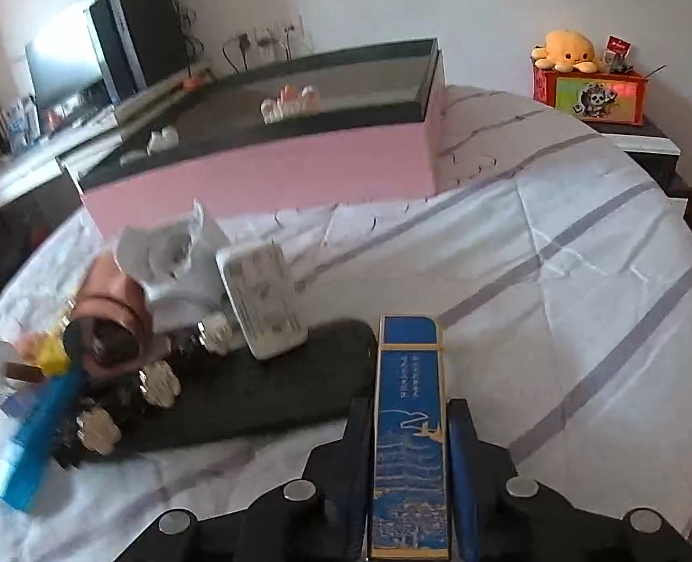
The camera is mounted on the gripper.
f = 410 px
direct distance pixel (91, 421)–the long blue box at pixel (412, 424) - 4 in.
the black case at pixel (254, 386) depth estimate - 6 in.
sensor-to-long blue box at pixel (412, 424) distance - 4 in.
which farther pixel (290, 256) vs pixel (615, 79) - Pixel (615, 79).
